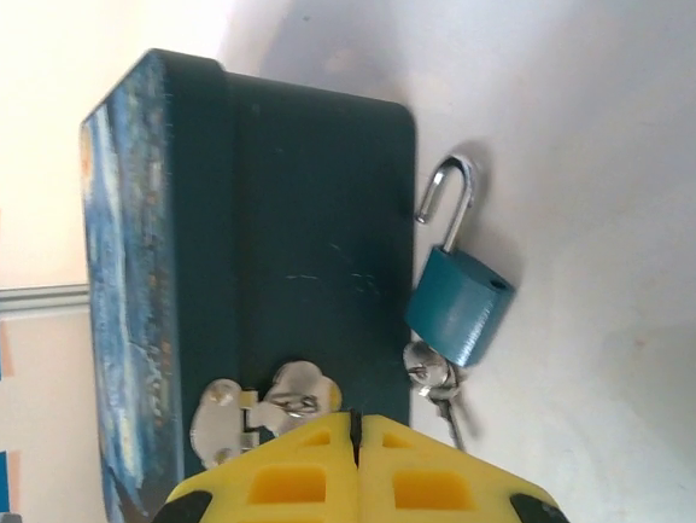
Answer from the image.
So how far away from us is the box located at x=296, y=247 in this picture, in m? 0.121 meters
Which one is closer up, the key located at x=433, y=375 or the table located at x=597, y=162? the table
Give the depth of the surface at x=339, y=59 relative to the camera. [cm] 17.6 centimeters
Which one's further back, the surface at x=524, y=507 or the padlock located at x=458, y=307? the padlock located at x=458, y=307
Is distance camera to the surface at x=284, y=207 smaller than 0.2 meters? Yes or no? yes
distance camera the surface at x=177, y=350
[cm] 10.4 centimeters
